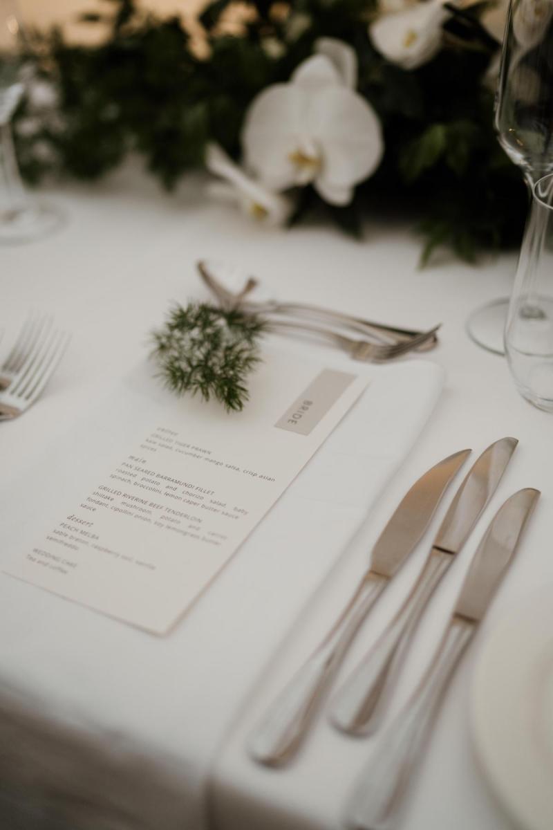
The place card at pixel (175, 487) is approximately 102 mm in width.
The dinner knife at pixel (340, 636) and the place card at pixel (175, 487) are 125 mm apart.
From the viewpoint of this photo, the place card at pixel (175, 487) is 558 mm away.
